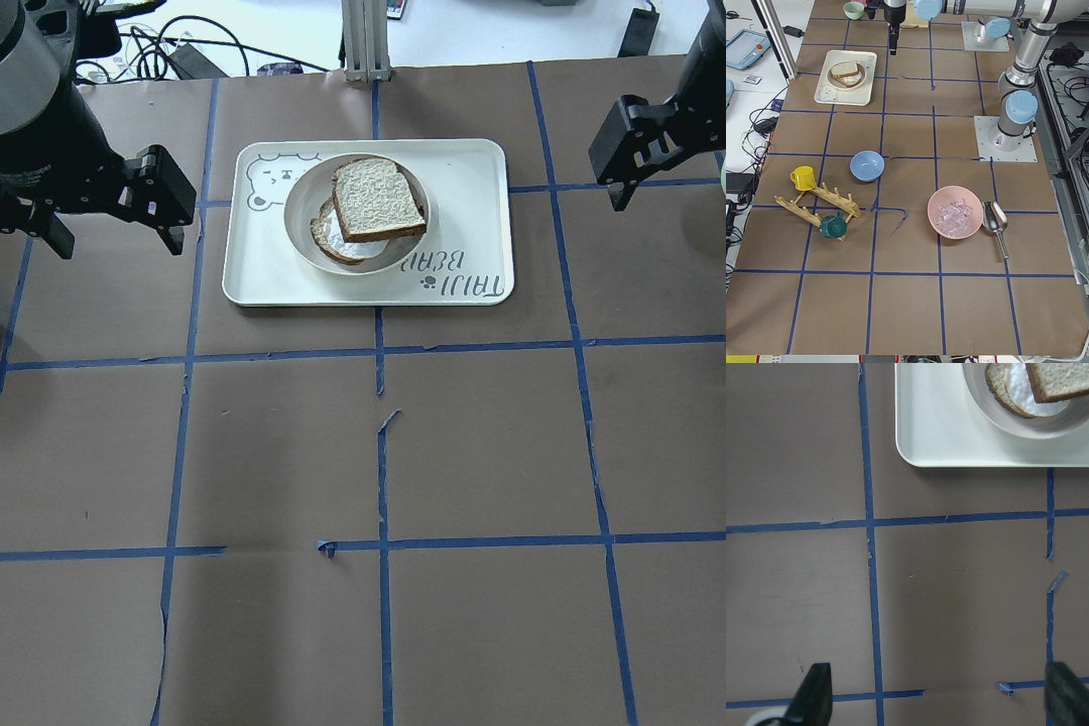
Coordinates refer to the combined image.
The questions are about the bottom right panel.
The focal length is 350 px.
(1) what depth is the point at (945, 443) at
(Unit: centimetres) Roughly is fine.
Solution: 45 cm.
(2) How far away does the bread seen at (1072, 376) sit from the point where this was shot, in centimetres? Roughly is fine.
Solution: 40 cm.
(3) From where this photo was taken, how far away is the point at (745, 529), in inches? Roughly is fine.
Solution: 18 in.
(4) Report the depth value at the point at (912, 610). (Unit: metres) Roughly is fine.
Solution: 0.47 m.
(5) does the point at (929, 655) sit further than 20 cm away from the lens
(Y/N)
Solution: Y.
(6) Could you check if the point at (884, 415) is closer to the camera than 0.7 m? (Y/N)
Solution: Y.
